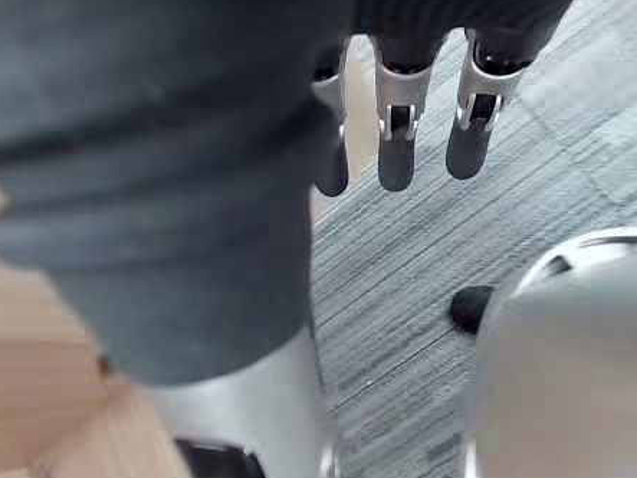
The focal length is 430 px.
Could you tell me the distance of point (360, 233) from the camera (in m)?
0.646

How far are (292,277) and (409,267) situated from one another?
22.35 inches

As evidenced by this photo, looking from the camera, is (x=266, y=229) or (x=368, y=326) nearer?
(x=266, y=229)

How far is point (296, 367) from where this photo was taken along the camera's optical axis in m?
0.059

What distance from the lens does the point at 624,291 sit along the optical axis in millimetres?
141

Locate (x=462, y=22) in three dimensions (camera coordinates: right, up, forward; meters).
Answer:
(0.024, 0.036, 0.075)

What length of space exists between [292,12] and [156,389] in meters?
0.044

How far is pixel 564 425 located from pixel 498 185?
515 mm

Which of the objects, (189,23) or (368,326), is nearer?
(189,23)

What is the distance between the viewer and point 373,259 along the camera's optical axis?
2.065 ft

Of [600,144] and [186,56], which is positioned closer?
[186,56]

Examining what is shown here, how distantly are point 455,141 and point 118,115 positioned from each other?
6.20 inches

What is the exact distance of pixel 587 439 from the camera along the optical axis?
0.356 feet

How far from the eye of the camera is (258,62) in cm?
4.4

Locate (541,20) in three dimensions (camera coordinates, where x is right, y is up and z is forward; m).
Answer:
(0.040, 0.039, 0.081)

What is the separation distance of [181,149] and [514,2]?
0.059 meters

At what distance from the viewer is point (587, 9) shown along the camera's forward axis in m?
0.597

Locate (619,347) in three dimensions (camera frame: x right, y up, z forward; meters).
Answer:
(0.090, -0.032, 0.123)

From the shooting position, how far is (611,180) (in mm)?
536

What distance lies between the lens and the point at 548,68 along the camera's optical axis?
0.598 metres
